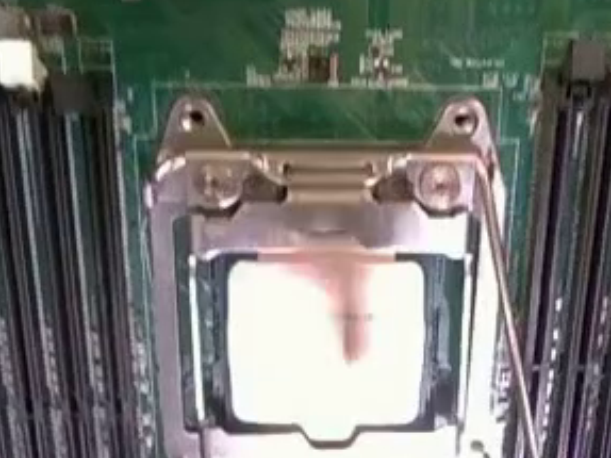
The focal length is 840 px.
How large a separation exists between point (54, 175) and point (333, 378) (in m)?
0.07

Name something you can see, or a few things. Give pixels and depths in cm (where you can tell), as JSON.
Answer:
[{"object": "thin wire lever", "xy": [524, 410]}, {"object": "cpu", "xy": [322, 339], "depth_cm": 18.2}]

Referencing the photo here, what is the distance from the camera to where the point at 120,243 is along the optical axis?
0.598ft

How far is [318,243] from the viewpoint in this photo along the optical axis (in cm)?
17.7

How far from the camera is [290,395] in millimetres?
186

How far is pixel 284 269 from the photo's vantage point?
178 mm

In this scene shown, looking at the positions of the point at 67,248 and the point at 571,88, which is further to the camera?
the point at 67,248

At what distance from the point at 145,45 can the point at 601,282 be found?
0.357 feet

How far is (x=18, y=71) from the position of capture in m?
0.16

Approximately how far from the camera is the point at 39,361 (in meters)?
0.19

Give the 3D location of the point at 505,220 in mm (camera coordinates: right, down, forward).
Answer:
(43, -2, 180)

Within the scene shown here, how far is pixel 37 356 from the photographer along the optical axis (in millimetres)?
191

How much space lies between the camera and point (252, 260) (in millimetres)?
178

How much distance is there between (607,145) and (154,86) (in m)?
0.09

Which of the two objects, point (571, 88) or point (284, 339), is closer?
point (571, 88)

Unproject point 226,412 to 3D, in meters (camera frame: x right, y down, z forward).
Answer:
(-0.018, 0.042, 0.189)

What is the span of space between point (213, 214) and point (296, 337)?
0.03m
